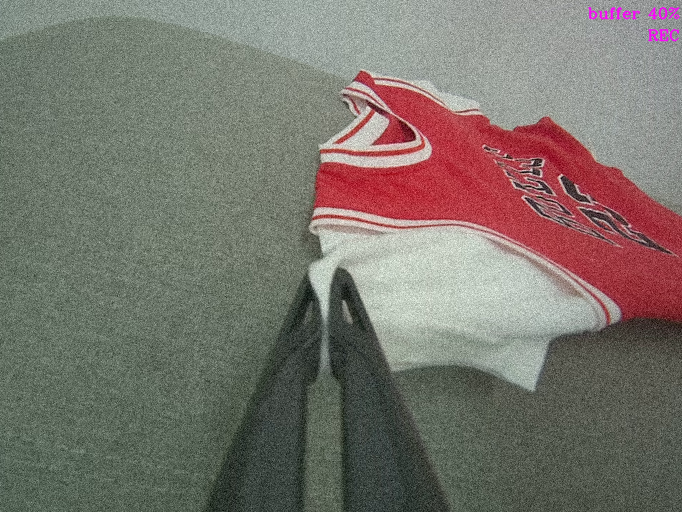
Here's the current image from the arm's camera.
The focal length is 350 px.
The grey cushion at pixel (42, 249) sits 0.137 m from the camera.
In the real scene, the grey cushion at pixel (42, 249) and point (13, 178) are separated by 0.049 m, point to point.
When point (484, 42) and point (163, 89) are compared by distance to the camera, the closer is point (163, 89).
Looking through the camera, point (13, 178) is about 0.152 m away.
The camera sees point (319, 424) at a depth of 0.133 m.
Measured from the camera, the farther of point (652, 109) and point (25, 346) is point (652, 109).
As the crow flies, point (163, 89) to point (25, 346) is 0.199 m.
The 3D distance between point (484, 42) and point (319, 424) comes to 0.646 m.
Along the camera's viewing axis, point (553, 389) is 0.177 m out.
